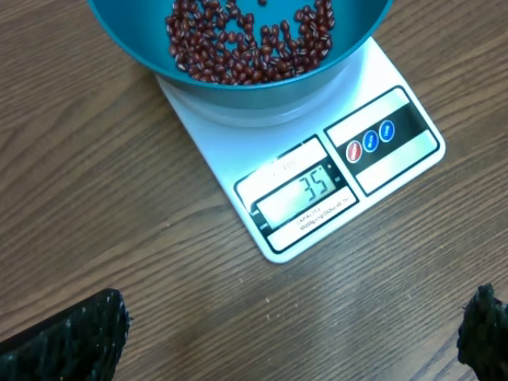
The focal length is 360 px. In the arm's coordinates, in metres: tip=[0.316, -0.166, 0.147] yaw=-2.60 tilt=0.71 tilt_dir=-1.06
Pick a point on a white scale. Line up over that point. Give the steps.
White scale: at (306, 169)
Going straight down, the gripper lands at: (292, 290)
Error right in the image: about 0.007 m
Error up in the image: about 0.080 m
Image right, in the arm's axes = (cos(yaw), sin(yaw)) = (cos(-2.60), sin(-2.60)) = (-0.857, -0.516)
Image up, in the arm's axes = (-sin(yaw), cos(yaw)) = (0.516, -0.857)
Move = error right * image right + error up * image up = 0.007 * (-0.857, -0.516) + 0.080 * (0.516, -0.857) = (0.035, -0.072) m
Target = tip + move = (0.316, -0.166) + (0.035, -0.072) = (0.351, -0.238) m
Distance to move = sqrt(0.035^2 + (-0.072)^2) = 0.080 m
Already lined up (within 0.02 m)? 0.080 >= 0.02, so no
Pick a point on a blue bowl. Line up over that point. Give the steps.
Blue bowl: at (130, 9)
Going straight down, the gripper lands at: (292, 290)
Error right in the image: about -0.098 m
Error up in the image: about 0.159 m
Image right, in the arm's axes = (cos(yaw), sin(yaw)) = (cos(-2.60), sin(-2.60)) = (-0.857, -0.516)
Image up, in the arm's axes = (-sin(yaw), cos(yaw)) = (0.516, -0.857)
Move = error right * image right + error up * image up = -0.098 * (-0.857, -0.516) + 0.159 * (0.516, -0.857) = (0.166, -0.086) m
Target = tip + move = (0.316, -0.166) + (0.166, -0.086) = (0.482, -0.252) m
Distance to move = sqrt(0.166^2 + (-0.086)^2) = 0.187 m
Already lined up (within 0.02 m)? 0.187 >= 0.02, so no
